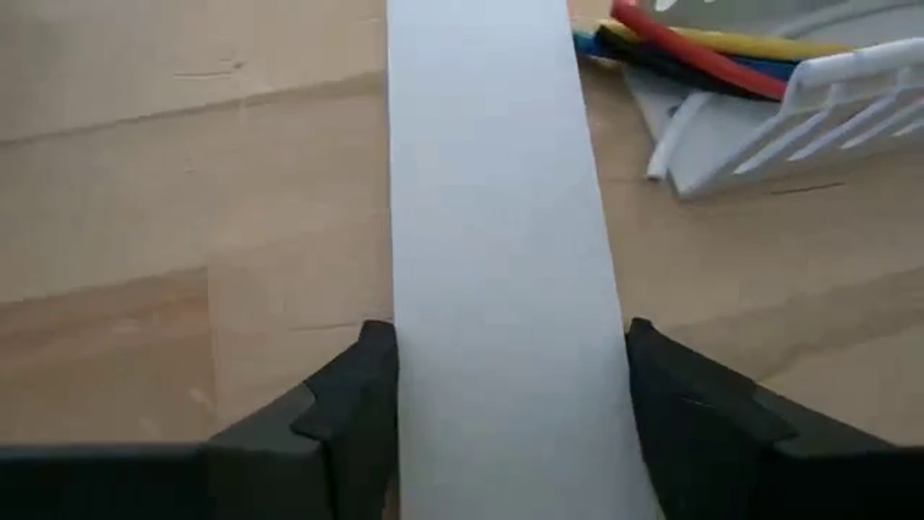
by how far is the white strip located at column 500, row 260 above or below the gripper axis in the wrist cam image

Up: 2 cm.

